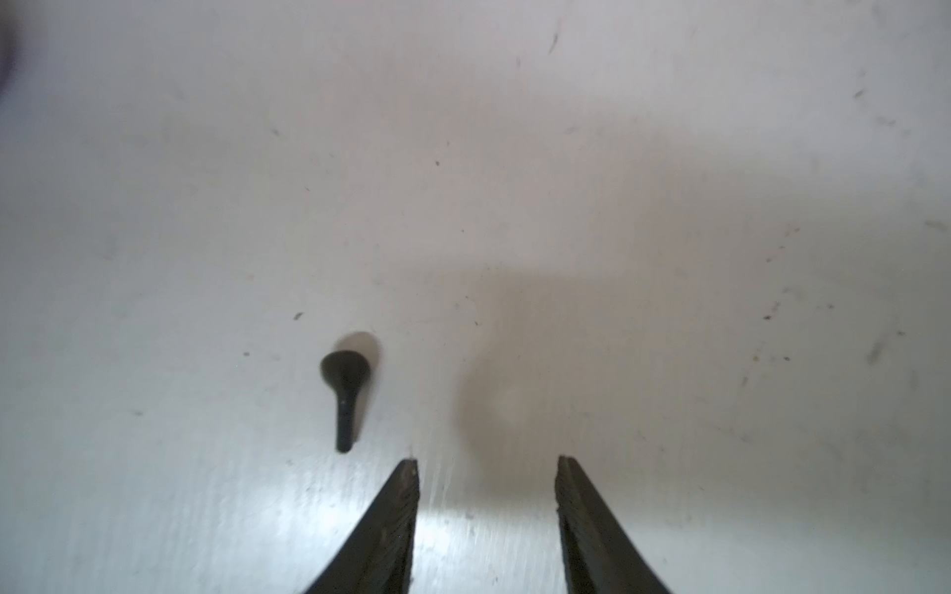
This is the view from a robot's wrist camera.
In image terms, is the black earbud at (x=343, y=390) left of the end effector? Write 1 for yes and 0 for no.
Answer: 1
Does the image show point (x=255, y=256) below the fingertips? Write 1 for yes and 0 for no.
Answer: 0.
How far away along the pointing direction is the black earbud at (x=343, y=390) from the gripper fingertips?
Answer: 26mm.
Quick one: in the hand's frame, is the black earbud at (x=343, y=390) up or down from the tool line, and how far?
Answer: 7mm up.
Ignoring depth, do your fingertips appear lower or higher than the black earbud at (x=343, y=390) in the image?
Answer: Lower.
